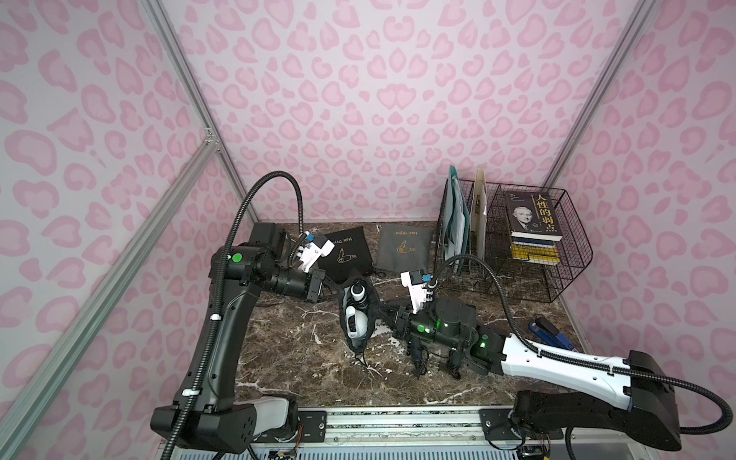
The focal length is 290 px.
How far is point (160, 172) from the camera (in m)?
0.75
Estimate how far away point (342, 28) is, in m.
0.77
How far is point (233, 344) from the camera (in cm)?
42.1
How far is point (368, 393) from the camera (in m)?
0.81
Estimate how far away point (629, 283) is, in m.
0.80
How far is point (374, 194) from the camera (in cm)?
117.3
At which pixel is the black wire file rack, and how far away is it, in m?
(522, 239), 0.920 m
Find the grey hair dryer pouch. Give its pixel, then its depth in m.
(401, 248), 1.136 m
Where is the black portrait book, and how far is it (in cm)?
(534, 216), 93.6 cm
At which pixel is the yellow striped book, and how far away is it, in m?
(546, 250), 0.960 m
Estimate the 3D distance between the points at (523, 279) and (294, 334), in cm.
81.8
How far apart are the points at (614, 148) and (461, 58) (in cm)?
51.5
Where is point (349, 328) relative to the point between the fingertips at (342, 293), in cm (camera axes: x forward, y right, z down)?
1.9, 1.3, 8.4
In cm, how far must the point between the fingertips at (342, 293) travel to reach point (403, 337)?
16.4
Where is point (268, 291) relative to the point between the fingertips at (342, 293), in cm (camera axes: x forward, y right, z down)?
-10.1, -12.8, -2.2
